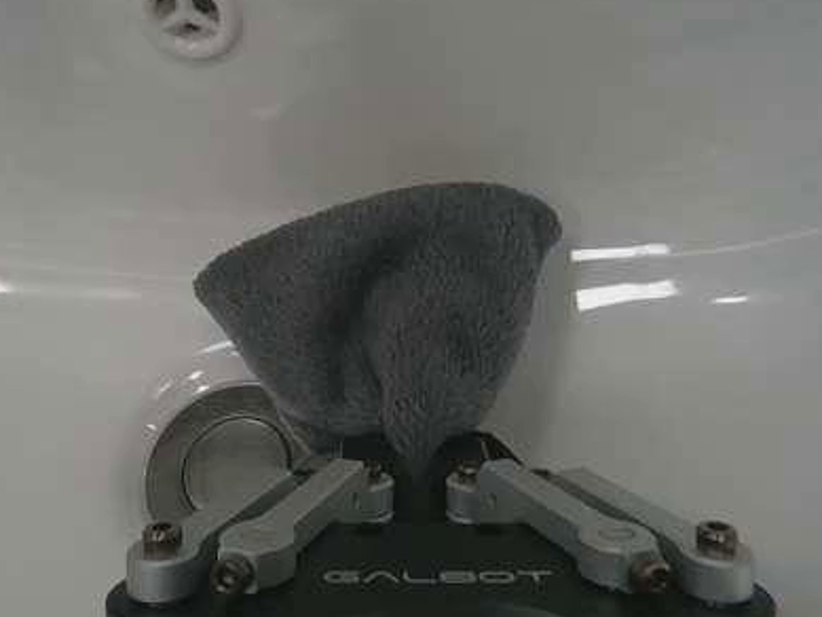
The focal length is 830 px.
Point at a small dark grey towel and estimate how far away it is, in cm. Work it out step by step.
Pixel: (381, 309)
Edge pixels: (314, 430), (403, 188)
Size in pixels = √((403 - 314)² + (430 - 188)²) = 258 px
Physical size ≈ 5.9 cm
Depth = focal length × physical size / size in pixels = 830 × 5.9 / 258 = 19.0 cm
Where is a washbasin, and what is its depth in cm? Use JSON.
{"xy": [719, 3], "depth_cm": 19.3}
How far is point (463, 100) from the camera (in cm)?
22.4
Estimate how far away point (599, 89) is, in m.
0.21
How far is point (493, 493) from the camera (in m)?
0.15
